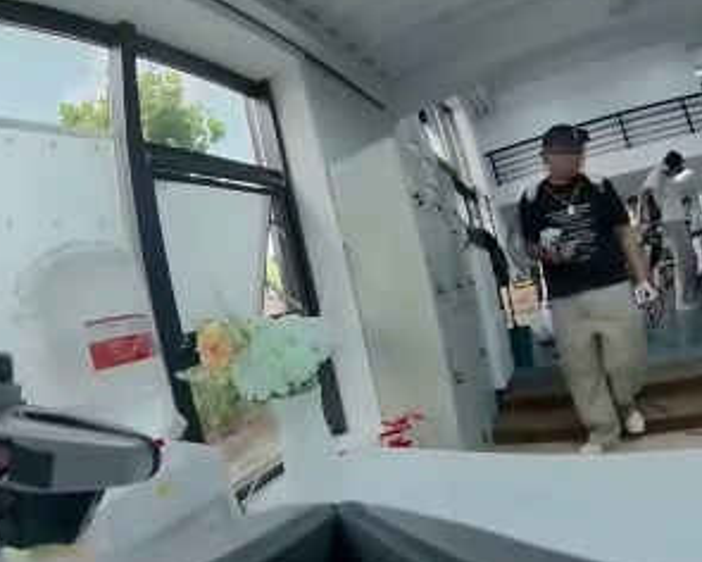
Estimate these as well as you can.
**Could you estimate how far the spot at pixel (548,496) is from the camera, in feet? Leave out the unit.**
1.5

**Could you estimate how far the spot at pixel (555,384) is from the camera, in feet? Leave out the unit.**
7.8

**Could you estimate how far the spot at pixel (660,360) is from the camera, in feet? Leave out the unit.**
7.1

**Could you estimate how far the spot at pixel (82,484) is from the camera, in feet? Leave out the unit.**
0.4

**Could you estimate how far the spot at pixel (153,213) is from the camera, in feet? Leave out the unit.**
4.3

